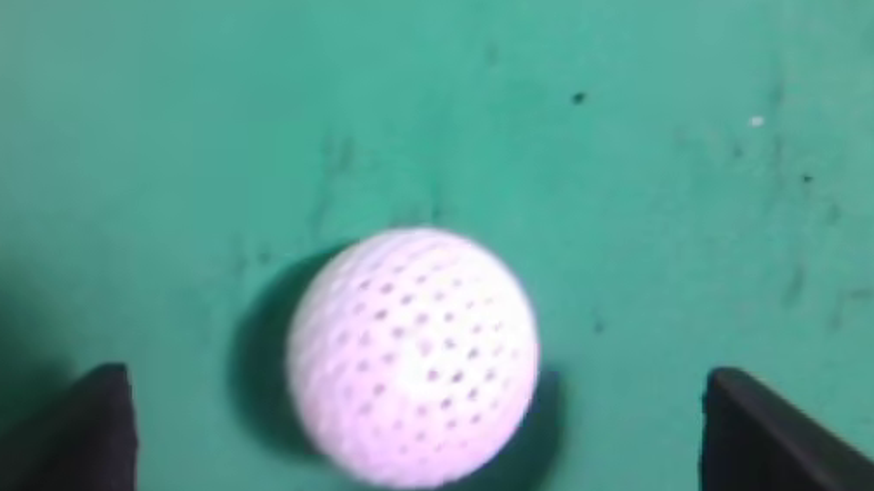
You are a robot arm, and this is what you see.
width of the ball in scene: 4.2 centimetres.
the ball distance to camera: 12.9 centimetres.
